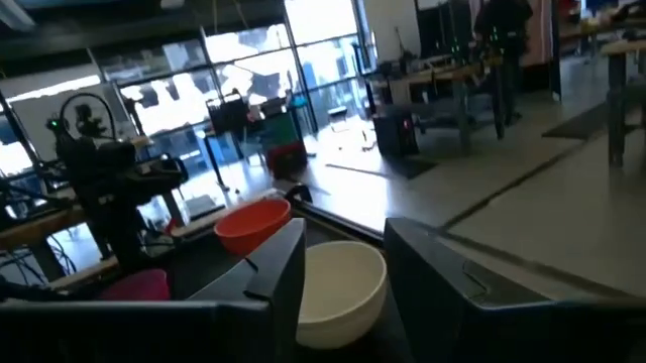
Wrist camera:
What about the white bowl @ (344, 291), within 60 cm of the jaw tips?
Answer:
Yes
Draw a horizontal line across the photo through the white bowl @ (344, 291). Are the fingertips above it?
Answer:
Yes
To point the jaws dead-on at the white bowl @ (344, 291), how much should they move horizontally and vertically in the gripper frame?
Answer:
1.6 cm right, 22.0 cm down
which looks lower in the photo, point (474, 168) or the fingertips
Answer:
The fingertips
